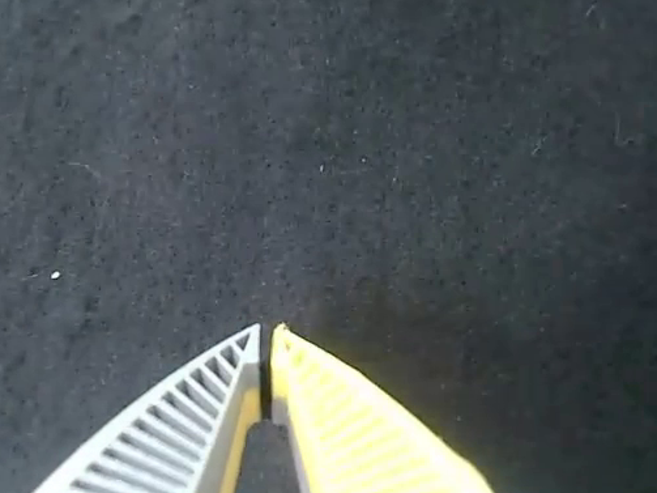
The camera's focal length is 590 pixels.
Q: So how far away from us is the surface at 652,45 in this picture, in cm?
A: Around 14.0 centimetres.
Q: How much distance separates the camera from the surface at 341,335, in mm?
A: 143 millimetres or so.
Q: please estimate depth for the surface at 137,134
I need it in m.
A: Around 0.159 metres.
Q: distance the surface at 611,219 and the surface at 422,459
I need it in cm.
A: Roughly 7.8 centimetres.
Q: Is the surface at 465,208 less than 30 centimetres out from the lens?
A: Yes.
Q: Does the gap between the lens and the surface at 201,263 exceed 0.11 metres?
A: Yes.
